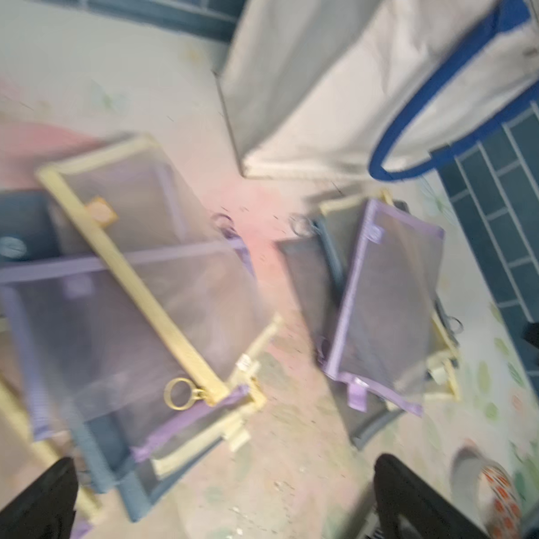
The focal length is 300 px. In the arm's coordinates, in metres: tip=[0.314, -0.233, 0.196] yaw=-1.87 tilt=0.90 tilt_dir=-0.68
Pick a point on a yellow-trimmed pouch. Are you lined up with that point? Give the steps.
Yellow-trimmed pouch: pixel (148, 260)
Where the gripper would land, going straight down: (140, 428)
Offset right in the image ≈ -0.003 m
Offset up in the image ≈ 0.134 m
Image right, in the arm's axes = (cos(yaw), sin(yaw)) = (cos(-1.87), sin(-1.87)) = (-0.295, -0.956)
Image up, in the arm's axes = (-sin(yaw), cos(yaw)) = (0.956, -0.295)
Move = offset right * image right + offset up * image up = -0.003 * (-0.295, -0.956) + 0.134 * (0.956, -0.295) = (0.129, -0.037) m
Goal = tip + move = (0.314, -0.233) + (0.129, -0.037) = (0.443, -0.270) m
Length of the move = sqrt(0.129^2 + (-0.037)^2) = 0.134 m
Lined up (within 0.02 m)? 0.134 >= 0.02, so no
